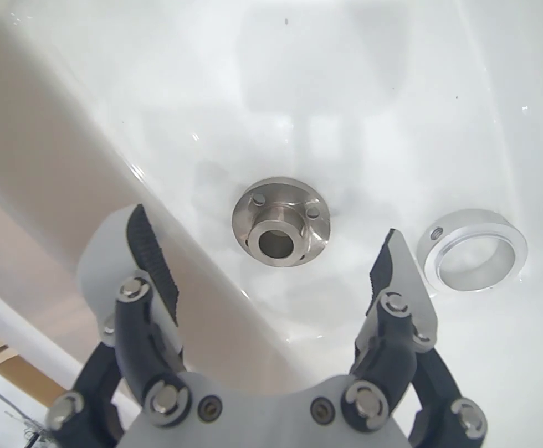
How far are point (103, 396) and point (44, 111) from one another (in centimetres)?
14.0

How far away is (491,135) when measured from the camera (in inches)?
4.61

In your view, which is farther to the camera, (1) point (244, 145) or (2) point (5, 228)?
(1) point (244, 145)

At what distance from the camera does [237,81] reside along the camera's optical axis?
0.406 feet

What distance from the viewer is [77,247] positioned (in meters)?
0.119

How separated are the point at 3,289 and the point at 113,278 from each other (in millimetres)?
43

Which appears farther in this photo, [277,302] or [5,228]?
[277,302]

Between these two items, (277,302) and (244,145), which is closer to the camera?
(244,145)

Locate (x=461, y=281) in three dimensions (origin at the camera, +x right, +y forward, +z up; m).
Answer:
(0.109, 0.150, -0.033)

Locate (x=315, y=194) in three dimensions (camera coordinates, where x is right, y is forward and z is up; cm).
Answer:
(2.3, 13.9, 1.5)

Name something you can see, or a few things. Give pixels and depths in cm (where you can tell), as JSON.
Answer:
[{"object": "loose ring", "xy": [470, 250]}, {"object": "flange", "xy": [281, 228], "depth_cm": 13.0}]

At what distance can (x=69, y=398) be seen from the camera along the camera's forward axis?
0.209 ft

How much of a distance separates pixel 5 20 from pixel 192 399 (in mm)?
196

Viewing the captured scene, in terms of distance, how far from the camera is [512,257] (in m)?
0.133

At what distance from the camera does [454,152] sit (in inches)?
4.86

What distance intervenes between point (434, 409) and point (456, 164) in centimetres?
10.7

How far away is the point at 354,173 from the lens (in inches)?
5.38

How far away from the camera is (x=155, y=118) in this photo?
0.456ft
